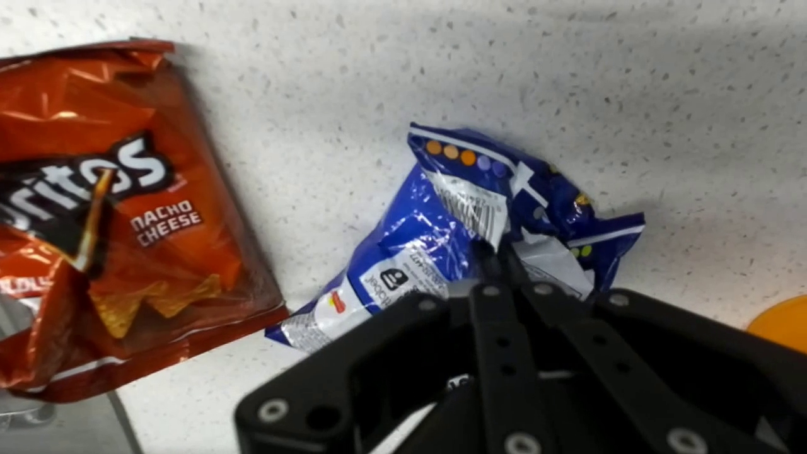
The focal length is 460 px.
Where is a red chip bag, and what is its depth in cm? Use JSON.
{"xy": [139, 281], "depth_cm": 16.4}
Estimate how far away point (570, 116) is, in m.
0.185
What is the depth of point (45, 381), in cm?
17.3
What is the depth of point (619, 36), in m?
0.167
